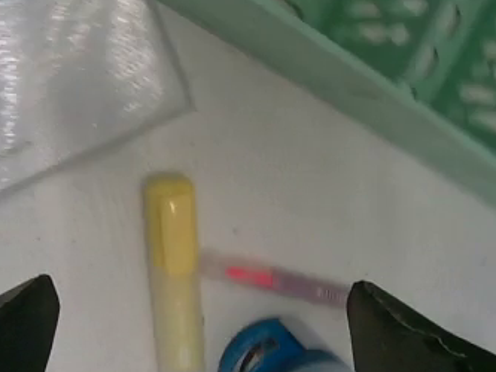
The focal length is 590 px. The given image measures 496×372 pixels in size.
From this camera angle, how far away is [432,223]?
1.134 feet

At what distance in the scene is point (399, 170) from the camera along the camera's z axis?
0.328 m

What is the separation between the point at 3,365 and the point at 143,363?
19.9 cm

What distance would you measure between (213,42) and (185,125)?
4.0 cm

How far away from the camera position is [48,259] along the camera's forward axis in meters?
0.267

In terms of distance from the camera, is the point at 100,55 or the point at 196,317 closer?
the point at 100,55

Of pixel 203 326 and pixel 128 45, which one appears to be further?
pixel 203 326

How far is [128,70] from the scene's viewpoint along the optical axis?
26.0 centimetres

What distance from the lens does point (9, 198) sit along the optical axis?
25.4 cm

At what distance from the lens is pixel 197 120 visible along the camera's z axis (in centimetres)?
27.8

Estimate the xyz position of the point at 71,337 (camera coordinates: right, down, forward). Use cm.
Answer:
(-8.7, 7.4, 28.0)

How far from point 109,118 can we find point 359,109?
4.45 inches

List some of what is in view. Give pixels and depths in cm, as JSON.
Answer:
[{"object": "thin pink pen", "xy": [270, 281], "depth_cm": 31.3}, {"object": "yellow marker", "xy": [172, 278], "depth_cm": 27.9}]

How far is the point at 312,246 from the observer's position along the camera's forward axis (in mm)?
319

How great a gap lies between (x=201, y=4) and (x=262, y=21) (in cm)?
3.1

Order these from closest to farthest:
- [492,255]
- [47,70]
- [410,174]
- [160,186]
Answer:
[47,70], [160,186], [410,174], [492,255]

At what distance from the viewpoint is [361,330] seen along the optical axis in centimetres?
13.2

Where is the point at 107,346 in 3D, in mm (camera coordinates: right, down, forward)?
(-71, 81, 288)
